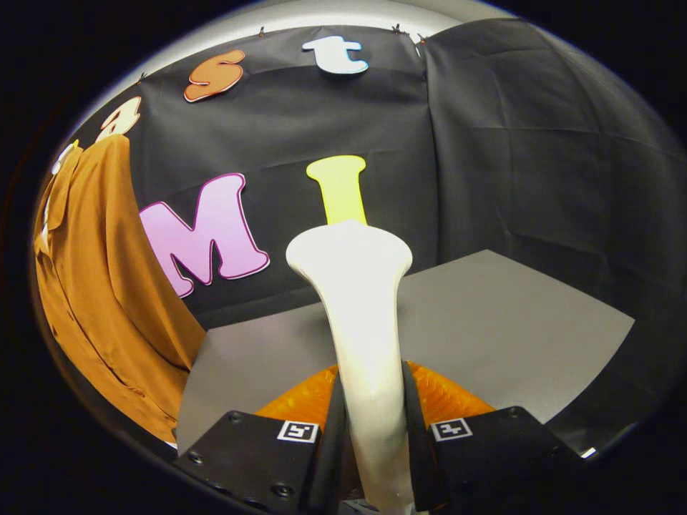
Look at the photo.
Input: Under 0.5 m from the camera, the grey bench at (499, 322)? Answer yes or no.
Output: yes
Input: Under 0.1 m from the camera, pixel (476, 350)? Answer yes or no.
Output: no
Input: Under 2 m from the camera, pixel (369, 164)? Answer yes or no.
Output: yes
